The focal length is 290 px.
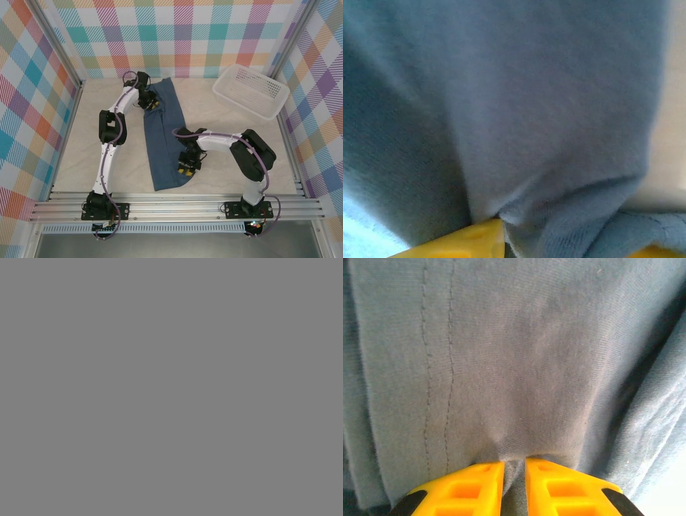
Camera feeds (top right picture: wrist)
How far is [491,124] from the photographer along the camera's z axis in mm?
62

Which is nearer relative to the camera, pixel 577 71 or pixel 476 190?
pixel 577 71

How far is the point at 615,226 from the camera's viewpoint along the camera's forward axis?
0.214 ft

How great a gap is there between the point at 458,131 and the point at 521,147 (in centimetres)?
1.5

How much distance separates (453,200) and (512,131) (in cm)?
3.0

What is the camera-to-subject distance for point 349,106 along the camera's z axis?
0.210ft

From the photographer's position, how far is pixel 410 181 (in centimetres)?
7.3

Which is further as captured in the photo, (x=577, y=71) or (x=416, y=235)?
(x=416, y=235)

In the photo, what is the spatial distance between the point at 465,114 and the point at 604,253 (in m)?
0.042

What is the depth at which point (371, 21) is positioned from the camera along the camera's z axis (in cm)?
5.5

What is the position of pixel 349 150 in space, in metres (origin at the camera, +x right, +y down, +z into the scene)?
(-0.038, 0.005, 0.068)

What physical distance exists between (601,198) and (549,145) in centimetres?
1.9

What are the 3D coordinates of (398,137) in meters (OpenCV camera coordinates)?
(-0.027, 0.002, 0.068)

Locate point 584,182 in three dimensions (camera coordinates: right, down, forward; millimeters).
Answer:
(16, 13, 68)

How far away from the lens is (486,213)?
80mm

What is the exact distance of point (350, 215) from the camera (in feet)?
0.330

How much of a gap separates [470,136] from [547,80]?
0.88 inches

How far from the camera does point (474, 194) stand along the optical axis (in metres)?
0.077

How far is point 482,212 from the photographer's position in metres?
0.080
